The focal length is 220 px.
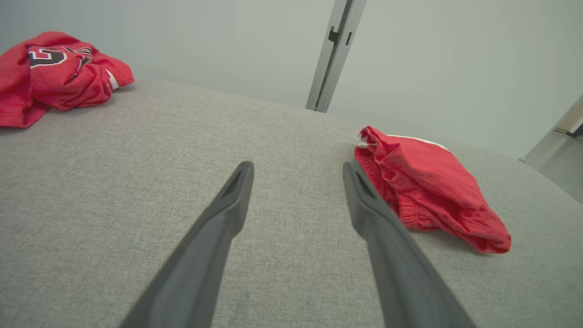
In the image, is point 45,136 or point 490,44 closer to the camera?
point 45,136

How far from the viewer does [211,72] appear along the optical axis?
0.67 metres

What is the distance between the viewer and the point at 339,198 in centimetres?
24.4

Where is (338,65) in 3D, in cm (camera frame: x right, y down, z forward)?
(14.4, -27.9, 67.9)

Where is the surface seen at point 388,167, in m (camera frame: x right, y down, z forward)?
(0.098, 0.012, 0.224)

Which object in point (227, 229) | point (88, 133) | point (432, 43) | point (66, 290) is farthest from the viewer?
point (432, 43)

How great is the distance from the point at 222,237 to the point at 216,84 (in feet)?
2.32

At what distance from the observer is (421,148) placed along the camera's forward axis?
288mm

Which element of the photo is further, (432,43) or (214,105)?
(432,43)

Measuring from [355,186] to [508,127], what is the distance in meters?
1.11

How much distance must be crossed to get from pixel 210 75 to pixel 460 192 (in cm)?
68.7

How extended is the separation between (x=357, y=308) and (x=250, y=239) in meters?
0.10

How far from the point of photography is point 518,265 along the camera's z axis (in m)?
0.23

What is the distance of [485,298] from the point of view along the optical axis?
192mm

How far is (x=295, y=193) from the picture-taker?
9.30 inches

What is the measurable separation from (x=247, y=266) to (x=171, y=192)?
0.322 ft

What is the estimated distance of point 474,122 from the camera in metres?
0.81

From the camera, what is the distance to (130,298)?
5.46 inches

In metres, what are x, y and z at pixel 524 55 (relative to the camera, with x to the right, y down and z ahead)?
(0.751, -0.323, 0.669)

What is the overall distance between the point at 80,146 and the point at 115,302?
0.18 meters

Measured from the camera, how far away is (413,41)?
0.64 meters

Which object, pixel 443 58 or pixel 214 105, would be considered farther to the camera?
pixel 443 58

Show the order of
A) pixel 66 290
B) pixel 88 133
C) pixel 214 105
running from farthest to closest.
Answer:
pixel 214 105
pixel 88 133
pixel 66 290
